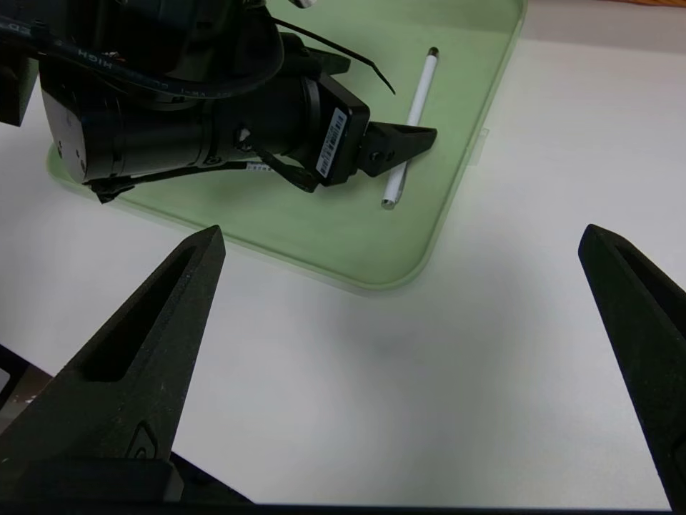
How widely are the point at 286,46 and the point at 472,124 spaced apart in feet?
0.47

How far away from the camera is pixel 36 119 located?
49.3 centimetres

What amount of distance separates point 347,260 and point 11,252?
32.2 cm

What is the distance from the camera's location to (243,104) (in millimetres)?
234

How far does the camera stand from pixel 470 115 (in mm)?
329

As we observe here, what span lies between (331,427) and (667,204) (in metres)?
0.24

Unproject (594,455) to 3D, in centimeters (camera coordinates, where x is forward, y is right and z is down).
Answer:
(23.2, 13.0, 10.2)

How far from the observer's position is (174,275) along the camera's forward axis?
9.8 cm

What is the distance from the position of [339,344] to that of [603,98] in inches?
9.49

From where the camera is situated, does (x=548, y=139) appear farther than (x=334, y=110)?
Yes

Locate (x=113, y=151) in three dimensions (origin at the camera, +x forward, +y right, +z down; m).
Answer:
(0.207, -0.101, -0.047)

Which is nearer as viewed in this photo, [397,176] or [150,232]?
[397,176]

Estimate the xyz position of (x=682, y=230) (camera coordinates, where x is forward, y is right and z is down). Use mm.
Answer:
(259, 196, -15)

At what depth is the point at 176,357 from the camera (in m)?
0.09

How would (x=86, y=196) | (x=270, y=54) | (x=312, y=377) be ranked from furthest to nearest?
(x=86, y=196), (x=312, y=377), (x=270, y=54)

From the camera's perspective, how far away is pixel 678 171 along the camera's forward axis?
10.70 inches

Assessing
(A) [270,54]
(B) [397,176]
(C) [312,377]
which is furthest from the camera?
(B) [397,176]

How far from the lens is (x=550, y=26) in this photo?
33.9 centimetres

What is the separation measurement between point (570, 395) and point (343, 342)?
0.14m

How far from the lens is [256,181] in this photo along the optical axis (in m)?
0.37

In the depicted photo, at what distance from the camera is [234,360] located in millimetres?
317

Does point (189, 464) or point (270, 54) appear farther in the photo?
point (189, 464)

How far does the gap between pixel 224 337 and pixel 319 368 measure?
0.07m
